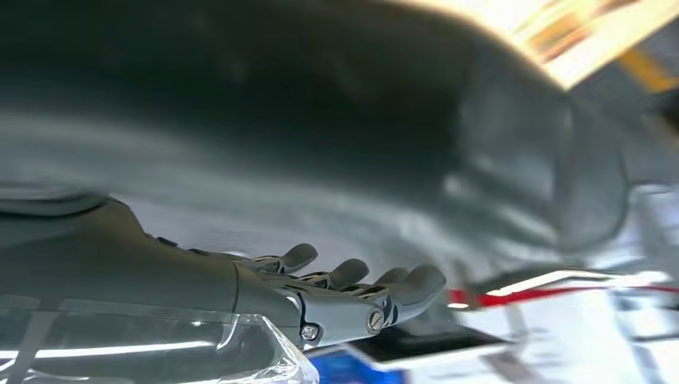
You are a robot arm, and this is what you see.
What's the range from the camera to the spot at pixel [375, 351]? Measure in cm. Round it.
83 cm

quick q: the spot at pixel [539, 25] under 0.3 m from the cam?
No

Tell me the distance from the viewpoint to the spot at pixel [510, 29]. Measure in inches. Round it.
15 in

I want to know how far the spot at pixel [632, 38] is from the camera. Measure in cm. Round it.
40 cm

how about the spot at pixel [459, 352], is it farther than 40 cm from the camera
Yes

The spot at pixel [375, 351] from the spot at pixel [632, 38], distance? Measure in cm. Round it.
75 cm

